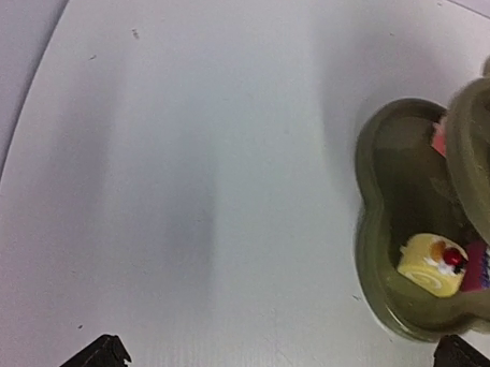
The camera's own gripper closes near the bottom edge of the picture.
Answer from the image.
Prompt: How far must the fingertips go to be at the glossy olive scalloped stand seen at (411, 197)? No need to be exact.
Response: Approximately 0.28 metres

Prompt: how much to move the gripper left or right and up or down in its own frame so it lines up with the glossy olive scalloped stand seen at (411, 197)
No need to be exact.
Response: 0.13 metres to the right, 0.08 metres down

